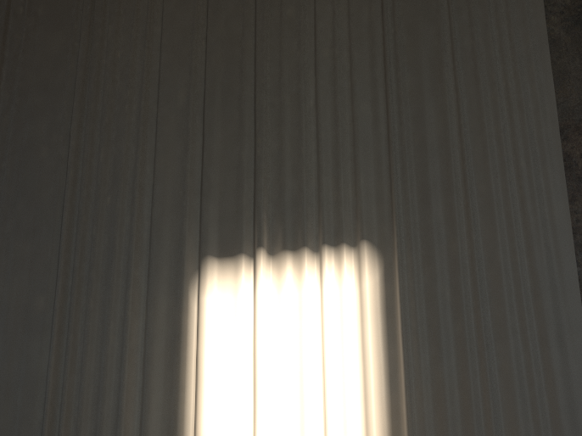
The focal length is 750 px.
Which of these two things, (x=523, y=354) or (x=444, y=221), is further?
(x=444, y=221)

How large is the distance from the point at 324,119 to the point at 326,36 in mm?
1023

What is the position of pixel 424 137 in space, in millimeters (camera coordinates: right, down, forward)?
(1323, -781, 7552)

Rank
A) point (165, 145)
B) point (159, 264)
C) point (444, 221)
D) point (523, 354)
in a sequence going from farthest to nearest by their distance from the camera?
point (165, 145), point (159, 264), point (444, 221), point (523, 354)

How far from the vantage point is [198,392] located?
6.92m

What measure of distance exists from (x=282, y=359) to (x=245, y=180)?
197 cm

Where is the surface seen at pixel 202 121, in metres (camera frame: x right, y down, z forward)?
(-0.94, -1.01, 8.39)

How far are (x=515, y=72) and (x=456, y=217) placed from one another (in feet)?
5.42

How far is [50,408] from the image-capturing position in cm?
723

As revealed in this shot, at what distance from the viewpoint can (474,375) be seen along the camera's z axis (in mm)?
6365

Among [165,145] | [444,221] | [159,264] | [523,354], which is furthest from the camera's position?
[165,145]

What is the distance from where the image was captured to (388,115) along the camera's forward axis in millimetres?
7724

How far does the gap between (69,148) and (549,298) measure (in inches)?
209

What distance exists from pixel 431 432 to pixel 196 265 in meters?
2.92

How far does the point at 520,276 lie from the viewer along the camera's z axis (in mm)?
6679

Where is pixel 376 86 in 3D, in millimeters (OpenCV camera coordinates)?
(883, -1332, 7974)

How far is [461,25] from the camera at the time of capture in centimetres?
805

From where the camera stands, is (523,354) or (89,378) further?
(89,378)

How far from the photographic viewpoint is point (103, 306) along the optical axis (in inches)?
301

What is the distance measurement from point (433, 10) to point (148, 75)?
3171 mm

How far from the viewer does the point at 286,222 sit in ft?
24.7

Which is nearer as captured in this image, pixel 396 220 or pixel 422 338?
pixel 422 338

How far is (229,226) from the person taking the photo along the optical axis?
25.2 ft
